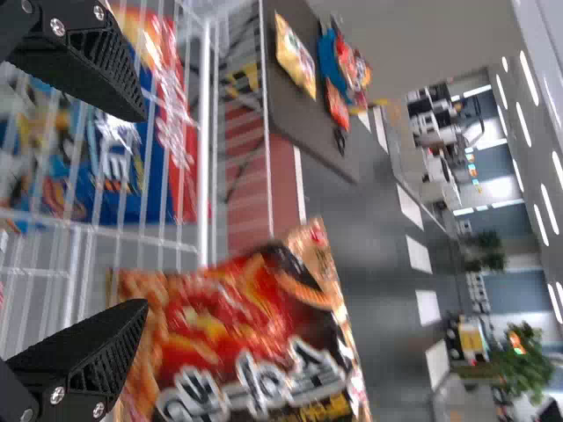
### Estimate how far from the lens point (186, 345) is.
25.7 cm

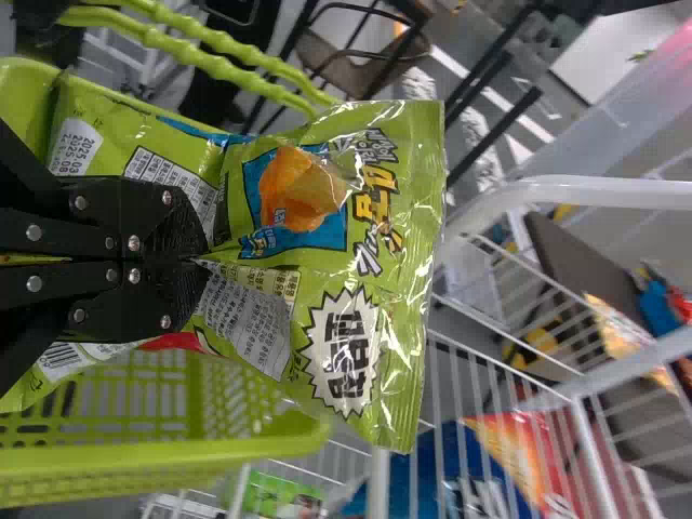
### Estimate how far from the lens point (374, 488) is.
26.5 cm

